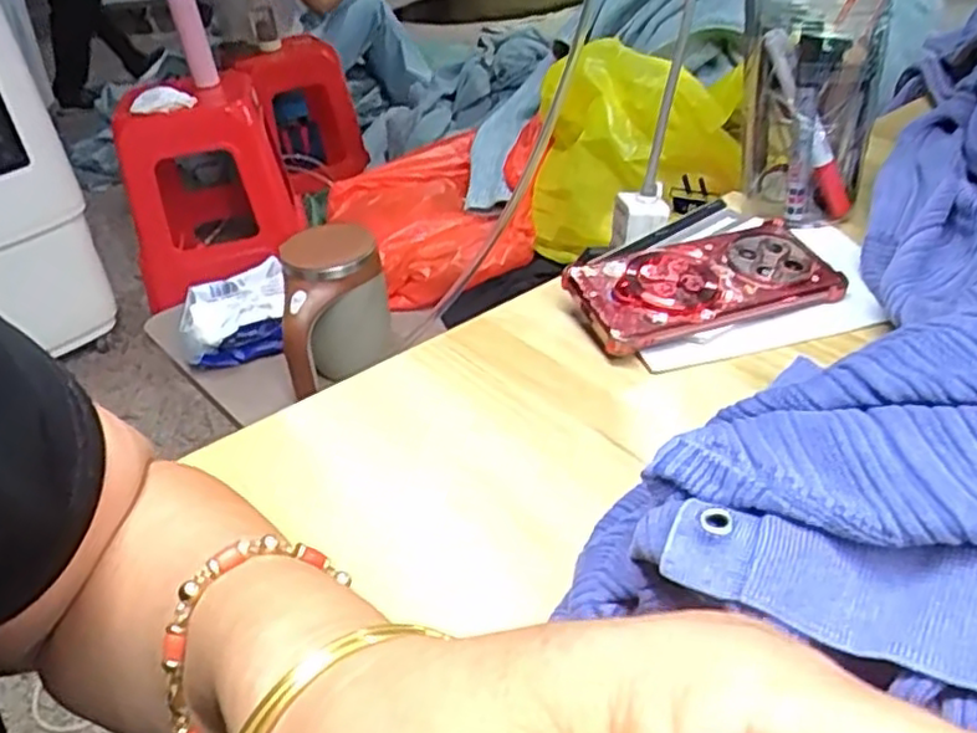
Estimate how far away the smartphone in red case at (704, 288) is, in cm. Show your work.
Opposite edges: (583, 317), (819, 256)
True size ≈ 15.6 cm
Apparent size = √((819 - 583)² + (317 - 256)²) = 244 px
Focal length ≈ 800 px
Distance = focal length × true size / apparent size = 800 × 15.6 / 244 = 51.1 cm
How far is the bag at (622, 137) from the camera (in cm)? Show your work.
Opposite edges: (606, 38), (606, 245)
True size ≈ 21.5 cm
Apparent size = 245 - 38 = 207 px
Distance = focal length × true size / apparent size = 800 × 21.5 / 207 = 83.1 cm
